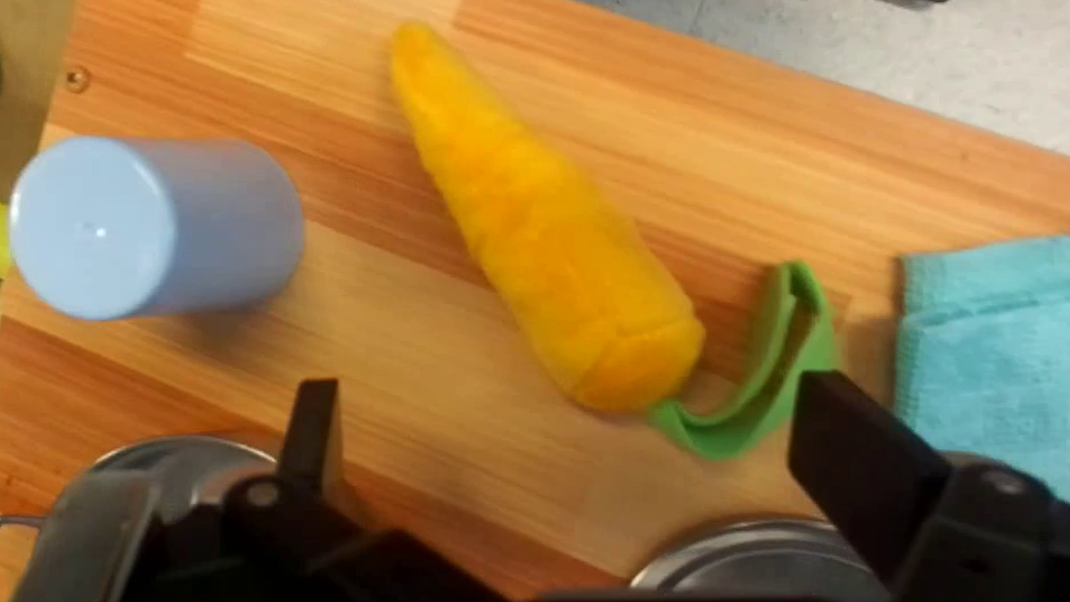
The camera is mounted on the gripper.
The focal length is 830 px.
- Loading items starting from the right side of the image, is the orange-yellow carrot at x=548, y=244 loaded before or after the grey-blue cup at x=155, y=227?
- before
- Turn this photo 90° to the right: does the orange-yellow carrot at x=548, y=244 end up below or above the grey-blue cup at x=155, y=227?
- below
